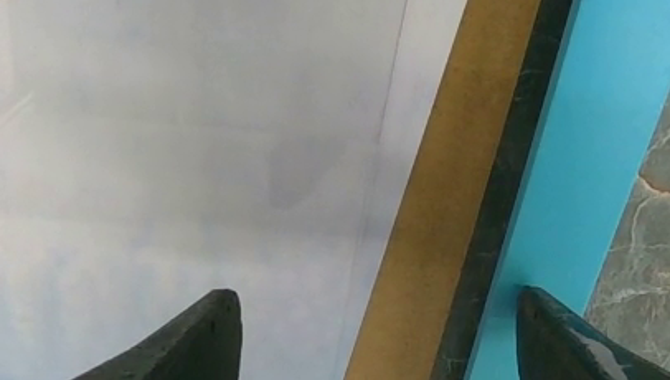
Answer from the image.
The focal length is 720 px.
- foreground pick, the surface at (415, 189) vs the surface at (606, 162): The surface at (606, 162).
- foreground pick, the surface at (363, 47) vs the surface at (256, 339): The surface at (363, 47).
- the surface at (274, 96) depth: 15.7cm.
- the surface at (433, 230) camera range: 16.8cm.
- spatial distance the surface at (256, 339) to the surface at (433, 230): 5.9cm.
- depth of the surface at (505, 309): 14.8cm.
